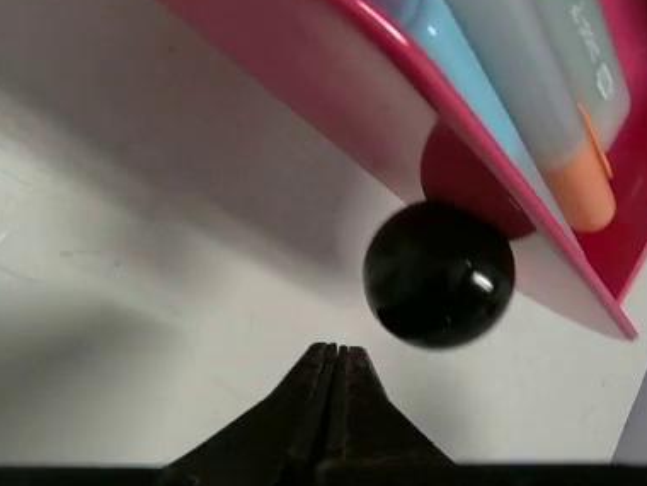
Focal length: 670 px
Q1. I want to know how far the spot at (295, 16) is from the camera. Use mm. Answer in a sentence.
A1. The spot at (295, 16) is at a depth of 84 mm.

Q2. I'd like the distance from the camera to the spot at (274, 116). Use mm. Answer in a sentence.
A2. The z-distance from the camera to the spot at (274, 116) is 200 mm.

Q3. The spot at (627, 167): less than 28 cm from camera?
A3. Yes.

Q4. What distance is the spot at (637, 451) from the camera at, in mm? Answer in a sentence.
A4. Measured from the camera, the spot at (637, 451) is 727 mm away.

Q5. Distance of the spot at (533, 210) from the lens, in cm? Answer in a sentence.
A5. In this image, the depth of the spot at (533, 210) is roughly 11 cm.

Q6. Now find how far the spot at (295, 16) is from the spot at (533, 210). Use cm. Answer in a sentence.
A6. The distance from the spot at (533, 210) to the spot at (295, 16) is 5 cm.

